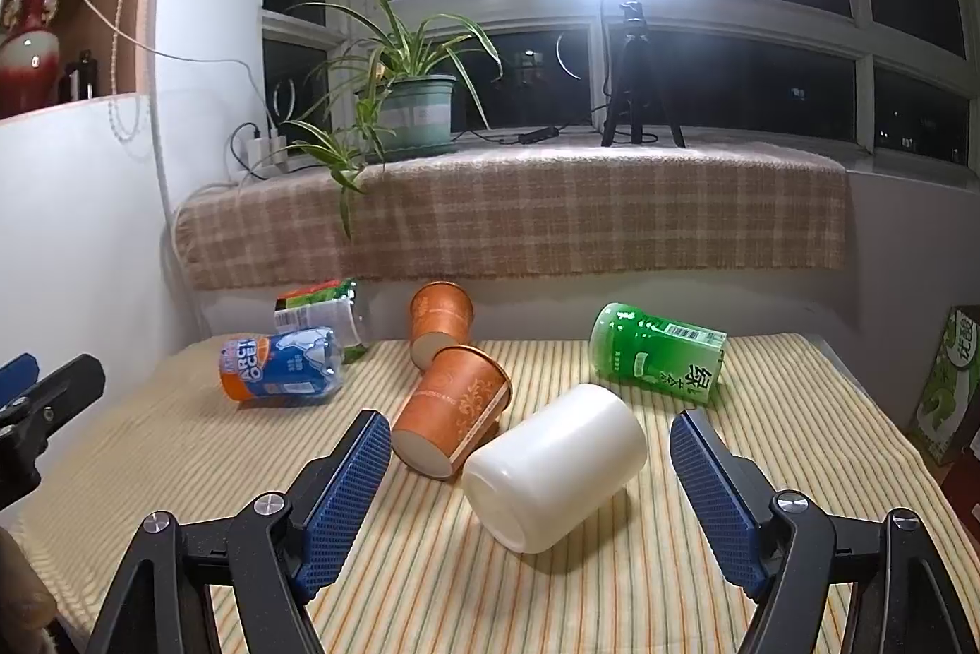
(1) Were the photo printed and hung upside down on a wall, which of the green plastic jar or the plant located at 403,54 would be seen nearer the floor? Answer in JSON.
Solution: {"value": "the plant"}
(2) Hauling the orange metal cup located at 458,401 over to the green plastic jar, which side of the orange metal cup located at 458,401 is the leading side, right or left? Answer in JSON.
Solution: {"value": "right"}
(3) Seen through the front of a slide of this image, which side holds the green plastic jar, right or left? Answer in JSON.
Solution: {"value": "right"}
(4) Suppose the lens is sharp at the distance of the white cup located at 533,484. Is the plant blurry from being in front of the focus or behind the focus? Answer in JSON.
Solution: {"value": "behind the focus"}
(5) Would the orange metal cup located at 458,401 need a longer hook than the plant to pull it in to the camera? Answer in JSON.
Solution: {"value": "no"}
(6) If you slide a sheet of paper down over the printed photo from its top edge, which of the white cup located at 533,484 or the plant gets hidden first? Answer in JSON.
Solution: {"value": "the plant"}
